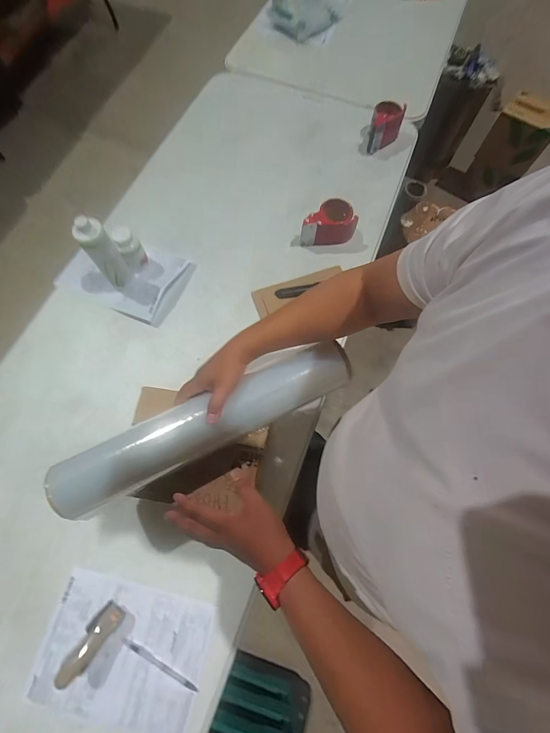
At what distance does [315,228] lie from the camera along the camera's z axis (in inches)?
32.60

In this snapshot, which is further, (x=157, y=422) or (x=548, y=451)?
(x=157, y=422)

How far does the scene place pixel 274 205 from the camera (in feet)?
3.417

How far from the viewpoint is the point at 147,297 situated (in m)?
0.808

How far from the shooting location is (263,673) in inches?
42.64

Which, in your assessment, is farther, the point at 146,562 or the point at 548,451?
the point at 146,562

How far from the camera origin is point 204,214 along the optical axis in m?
1.083

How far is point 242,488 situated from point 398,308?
32.6cm

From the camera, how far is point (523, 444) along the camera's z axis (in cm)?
17.9

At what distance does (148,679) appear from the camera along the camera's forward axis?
0.560 m

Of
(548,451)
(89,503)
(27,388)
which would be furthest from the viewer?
(27,388)

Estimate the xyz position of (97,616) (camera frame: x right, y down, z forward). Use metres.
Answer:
(-0.330, 0.467, 0.593)

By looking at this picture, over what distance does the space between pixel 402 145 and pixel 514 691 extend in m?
1.299

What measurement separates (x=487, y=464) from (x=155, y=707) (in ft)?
2.342

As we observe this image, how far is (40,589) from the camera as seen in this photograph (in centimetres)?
61.0

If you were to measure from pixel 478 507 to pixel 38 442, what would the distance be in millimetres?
836

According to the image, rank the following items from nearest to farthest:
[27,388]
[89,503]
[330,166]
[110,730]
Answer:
[89,503] < [110,730] < [27,388] < [330,166]

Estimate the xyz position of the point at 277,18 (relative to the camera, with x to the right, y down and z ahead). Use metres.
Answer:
(0.011, -1.333, 1.216)

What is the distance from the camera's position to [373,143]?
3.282ft

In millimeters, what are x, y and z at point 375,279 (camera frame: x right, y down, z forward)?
(138, -120, 439)

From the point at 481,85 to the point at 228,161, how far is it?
1.657m

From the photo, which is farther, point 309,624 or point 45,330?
point 45,330

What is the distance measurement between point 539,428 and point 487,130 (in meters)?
2.334
